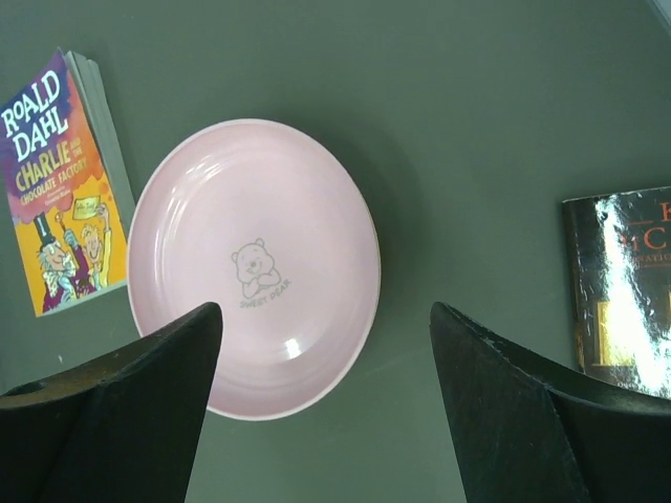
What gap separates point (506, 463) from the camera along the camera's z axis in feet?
0.280

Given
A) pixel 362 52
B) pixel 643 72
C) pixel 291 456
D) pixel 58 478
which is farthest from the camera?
pixel 291 456

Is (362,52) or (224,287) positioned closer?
(362,52)

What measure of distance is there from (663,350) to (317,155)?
0.722 ft

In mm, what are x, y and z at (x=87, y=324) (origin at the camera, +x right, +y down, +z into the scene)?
(-222, 62, 364)

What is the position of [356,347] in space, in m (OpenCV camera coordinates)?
(0.013, 0.055, 0.244)

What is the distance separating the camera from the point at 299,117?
11.56 inches

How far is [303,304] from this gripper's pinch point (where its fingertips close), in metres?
0.135

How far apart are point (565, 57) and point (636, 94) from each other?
0.145ft

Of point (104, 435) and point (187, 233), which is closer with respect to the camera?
point (104, 435)

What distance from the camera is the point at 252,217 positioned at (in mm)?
296

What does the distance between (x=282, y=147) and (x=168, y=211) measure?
0.104 m

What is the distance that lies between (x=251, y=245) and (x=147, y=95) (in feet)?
0.530

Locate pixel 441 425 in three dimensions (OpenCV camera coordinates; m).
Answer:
(0.069, 0.111, 0.266)

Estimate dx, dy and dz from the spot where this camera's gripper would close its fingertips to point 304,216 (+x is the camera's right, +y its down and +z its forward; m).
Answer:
(-0.017, -0.046, 0.131)

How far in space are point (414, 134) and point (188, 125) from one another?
7.08 inches

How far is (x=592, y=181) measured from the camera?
23.5 centimetres

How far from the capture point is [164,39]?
1.084 ft

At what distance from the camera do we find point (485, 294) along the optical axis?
0.255 meters

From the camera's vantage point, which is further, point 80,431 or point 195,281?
point 195,281

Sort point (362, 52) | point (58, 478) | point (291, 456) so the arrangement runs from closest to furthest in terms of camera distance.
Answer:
point (58, 478)
point (362, 52)
point (291, 456)

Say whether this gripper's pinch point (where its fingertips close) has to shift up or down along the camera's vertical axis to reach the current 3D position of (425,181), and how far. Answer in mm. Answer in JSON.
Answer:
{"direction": "up", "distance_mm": 68}

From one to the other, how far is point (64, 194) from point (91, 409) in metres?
0.349

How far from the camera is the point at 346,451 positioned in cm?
28.7

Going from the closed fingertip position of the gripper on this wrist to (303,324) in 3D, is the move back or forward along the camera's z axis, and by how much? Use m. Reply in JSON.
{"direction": "forward", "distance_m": 0.133}

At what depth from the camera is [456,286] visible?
10.27 inches

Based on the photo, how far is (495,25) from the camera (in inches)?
9.86
